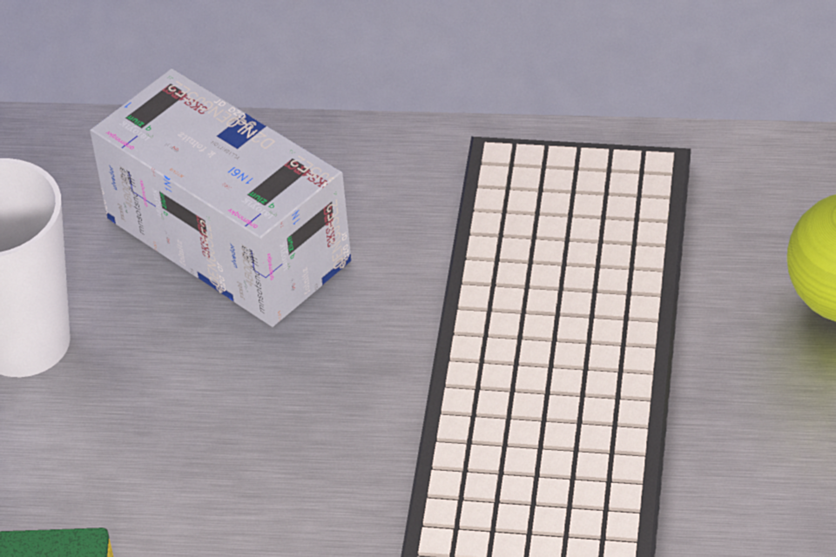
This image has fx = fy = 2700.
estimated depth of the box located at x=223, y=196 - 1.49 m
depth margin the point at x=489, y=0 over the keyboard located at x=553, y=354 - 1.45 m
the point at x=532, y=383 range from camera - 1.46 m
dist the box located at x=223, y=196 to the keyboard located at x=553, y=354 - 0.20 m
